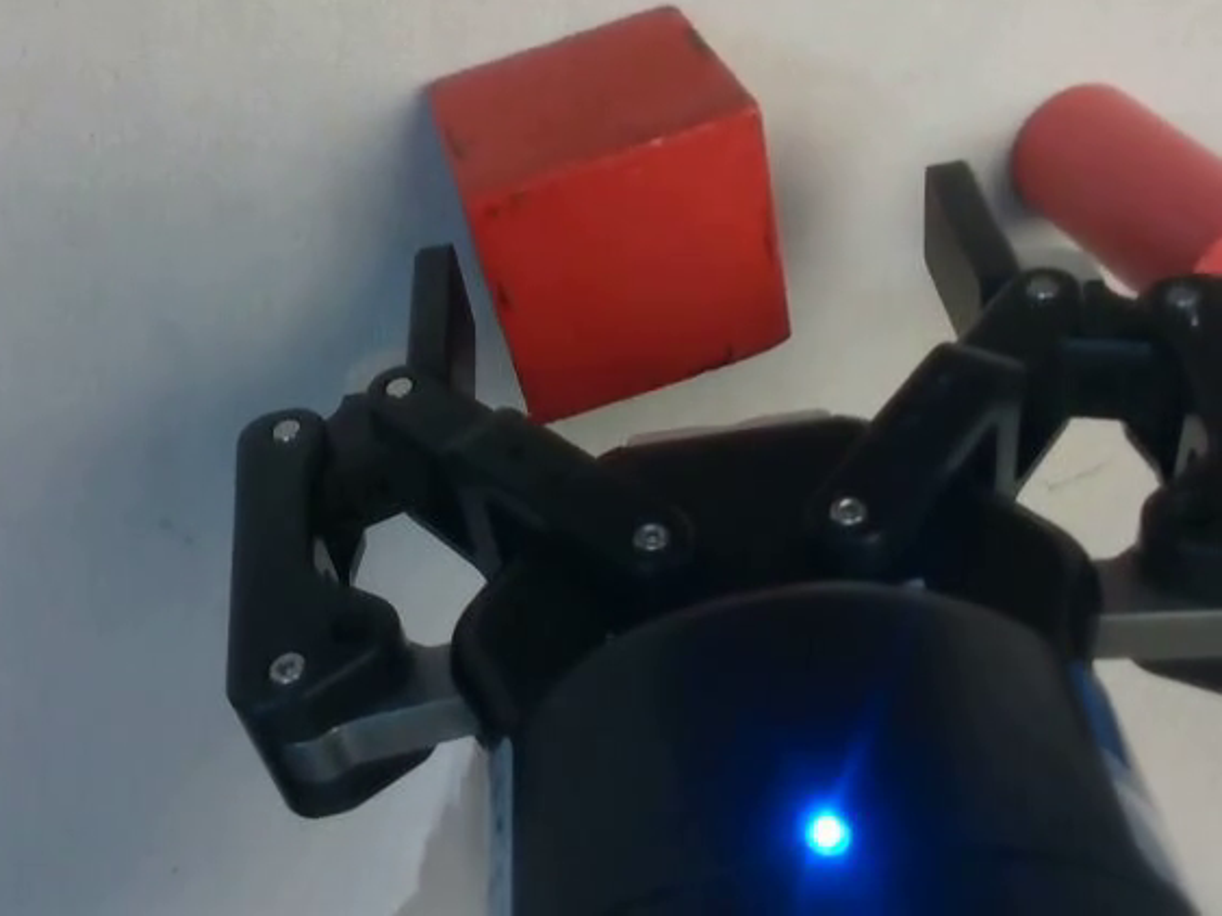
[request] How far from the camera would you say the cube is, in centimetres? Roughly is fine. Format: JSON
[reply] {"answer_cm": 21}
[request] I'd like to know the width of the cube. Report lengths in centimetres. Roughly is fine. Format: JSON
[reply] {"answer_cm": 5}
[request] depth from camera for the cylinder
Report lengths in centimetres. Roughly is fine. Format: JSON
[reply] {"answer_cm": 25}
